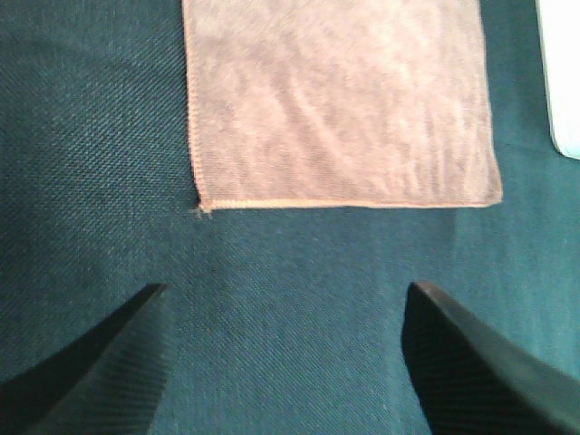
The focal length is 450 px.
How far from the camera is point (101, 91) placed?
200 mm

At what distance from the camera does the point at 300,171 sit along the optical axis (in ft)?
0.89

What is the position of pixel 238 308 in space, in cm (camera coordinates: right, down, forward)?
(-2.6, 5.8, 23.3)

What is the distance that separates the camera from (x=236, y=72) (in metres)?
0.25

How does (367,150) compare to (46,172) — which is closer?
(46,172)

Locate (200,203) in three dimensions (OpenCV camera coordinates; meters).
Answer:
(-0.044, 0.003, 0.225)

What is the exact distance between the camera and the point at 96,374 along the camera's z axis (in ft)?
0.25

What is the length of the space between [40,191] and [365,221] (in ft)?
0.66

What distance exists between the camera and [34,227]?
177mm

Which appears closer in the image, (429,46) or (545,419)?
(545,419)

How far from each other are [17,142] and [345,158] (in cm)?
19.0

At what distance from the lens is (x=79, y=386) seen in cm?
7.1

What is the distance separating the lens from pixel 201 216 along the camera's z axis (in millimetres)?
225

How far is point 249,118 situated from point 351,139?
8.5 centimetres

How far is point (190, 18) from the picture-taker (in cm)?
23.5

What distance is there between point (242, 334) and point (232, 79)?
13.7 cm

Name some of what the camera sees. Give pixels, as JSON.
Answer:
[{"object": "loose thread", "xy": [203, 206]}]

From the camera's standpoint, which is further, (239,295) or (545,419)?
(239,295)
